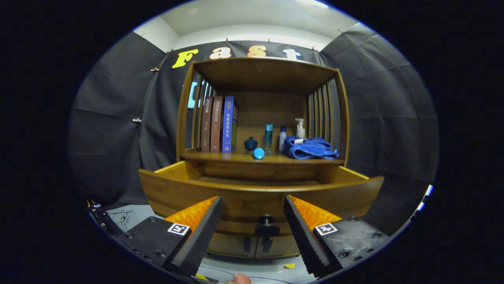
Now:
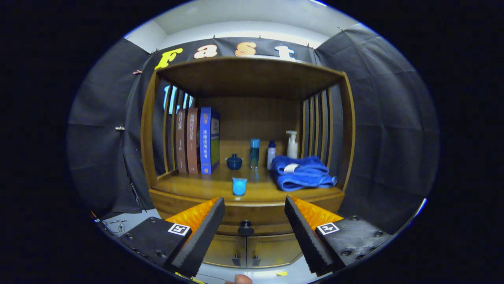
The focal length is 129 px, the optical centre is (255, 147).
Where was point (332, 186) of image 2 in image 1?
[335, 158]
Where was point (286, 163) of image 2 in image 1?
[295, 138]
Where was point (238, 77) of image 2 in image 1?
[257, 73]
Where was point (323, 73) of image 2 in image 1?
[321, 70]
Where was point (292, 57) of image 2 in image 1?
[299, 59]
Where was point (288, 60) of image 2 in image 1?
[294, 60]
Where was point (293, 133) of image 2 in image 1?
[300, 120]
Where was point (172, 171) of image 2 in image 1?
[197, 148]
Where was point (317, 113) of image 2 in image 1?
[319, 103]
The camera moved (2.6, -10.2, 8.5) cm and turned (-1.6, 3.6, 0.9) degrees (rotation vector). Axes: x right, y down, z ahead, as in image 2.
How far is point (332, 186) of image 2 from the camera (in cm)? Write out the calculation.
Match in image 1: (335, 158)
Lens distortion: too large to triangulate
Estimated depth ≈ 30.6 cm
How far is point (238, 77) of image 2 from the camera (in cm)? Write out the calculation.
Match in image 1: (257, 73)
Lens distortion: too large to triangulate
Estimated depth ≈ 34.3 cm
